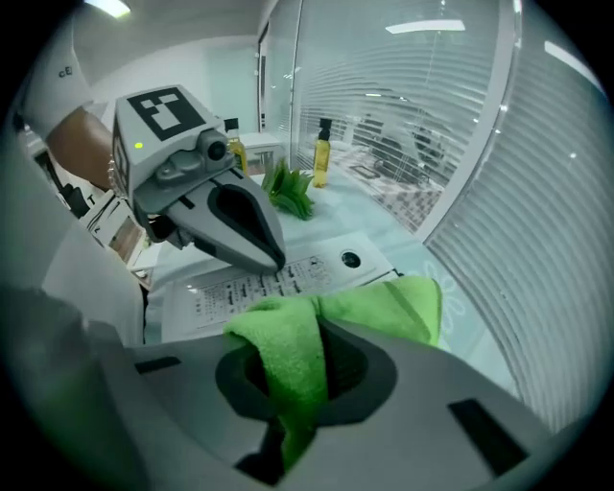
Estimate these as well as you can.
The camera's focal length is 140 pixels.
> How far would I have to move to get from point column 435, row 240 to the dark round fitting at column 350, row 260 in a straight line?
The actual distance between point column 435, row 240 and the dark round fitting at column 350, row 260 is close to 31.7 centimetres.
> Is point column 304, row 156 nearer to the camera than point column 435, row 240, or the other way round?
Weighing point column 435, row 240 against point column 304, row 156 for camera distance, the nearer is point column 435, row 240.
> So how far away from us is the dark round fitting at column 350, row 260 in this picture?
In camera coordinates, the dark round fitting at column 350, row 260 has a depth of 16.3 centimetres.
> Measure the straight-line distance from point column 247, row 273 to point column 304, row 156.
Going straight from point column 247, row 273 to point column 304, row 156 covers 103.8 centimetres.
> Tell me the distance between point column 303, row 232 and point column 344, row 286.
Taking depth into account, point column 303, row 232 and point column 344, row 286 are 18.5 centimetres apart.
> How far away does point column 344, row 286 sit from the point where this was shot?
The camera sees point column 344, row 286 at a depth of 14.0 centimetres.
> How much more remote from the camera is point column 308, row 123 than point column 303, row 232?
Along the optical axis, point column 308, row 123 is offset behind point column 303, row 232 by 44.9 centimetres.
> Where along the depth axis is point column 247, row 273, counting from the camera?
From the viewpoint of this photo, point column 247, row 273 is 13.8 centimetres away.
